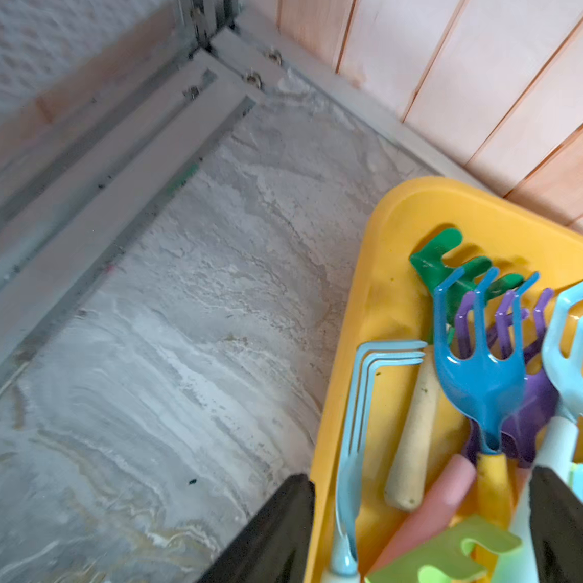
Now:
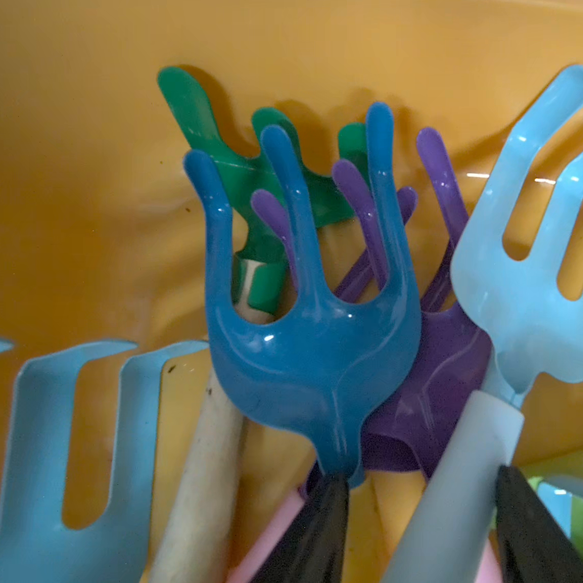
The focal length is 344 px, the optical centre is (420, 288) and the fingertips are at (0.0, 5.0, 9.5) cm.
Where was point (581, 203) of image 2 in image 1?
out of view
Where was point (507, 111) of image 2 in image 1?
[558, 282]
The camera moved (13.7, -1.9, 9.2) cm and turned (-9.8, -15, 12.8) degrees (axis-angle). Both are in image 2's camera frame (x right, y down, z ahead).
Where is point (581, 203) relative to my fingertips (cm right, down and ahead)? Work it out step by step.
Same point in image 1: out of view, so can't triangulate
Estimated depth ≈ 14.4 cm
Right of the camera ≈ 6.8 cm
Down from the camera ≈ -3.4 cm
From the fingertips = (right, down, depth) - fingertips = (6.8, -3.4, 14.4) - (0.0, 5.0, 9.5) = (6.8, -8.4, 4.9) cm
Between the fingers? no
